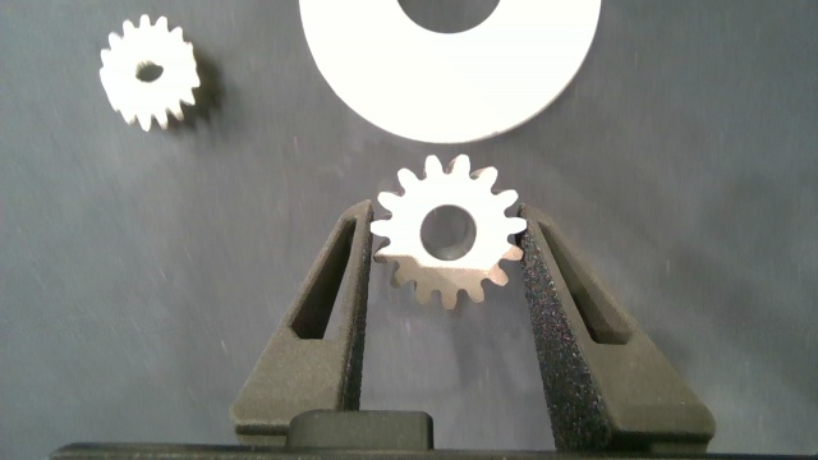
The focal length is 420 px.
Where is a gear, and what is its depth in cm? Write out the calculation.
Location: (455, 189)
Opposite edges: (398, 174), (494, 283)
Size in the image = sqrt((494 - 398)^2 + (283 - 174)^2) = 145 px
Real size: about 3.8 cm
Depth = focal length * real size / size in the image = 420 * 3.8 / 145 = 11.0 cm
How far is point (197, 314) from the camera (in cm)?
19.9
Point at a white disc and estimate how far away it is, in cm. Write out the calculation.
Location: (447, 88)
Opposite edges: (321, 71), (575, 71)
Size in the image = 575 - 321 = 254 px
Real size: about 11.6 cm
Depth = focal length * real size / size in the image = 420 * 11.6 / 254 = 19.2 cm
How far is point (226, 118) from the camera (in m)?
0.198
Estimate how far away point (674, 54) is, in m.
0.193
